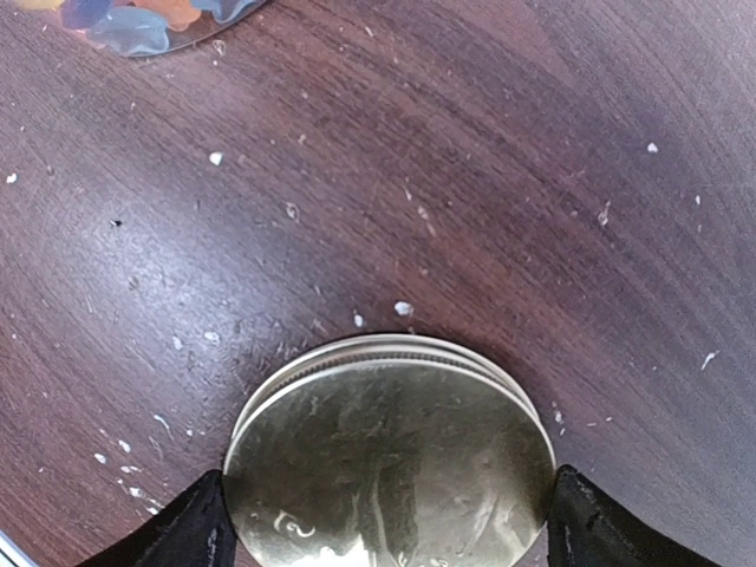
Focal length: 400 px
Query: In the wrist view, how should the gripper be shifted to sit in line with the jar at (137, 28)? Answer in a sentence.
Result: You'd go 55 mm left and 112 mm up.
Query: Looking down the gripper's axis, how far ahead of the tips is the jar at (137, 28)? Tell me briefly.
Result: 18 mm ahead.
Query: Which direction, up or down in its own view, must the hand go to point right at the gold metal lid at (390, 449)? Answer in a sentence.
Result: That's a move up.
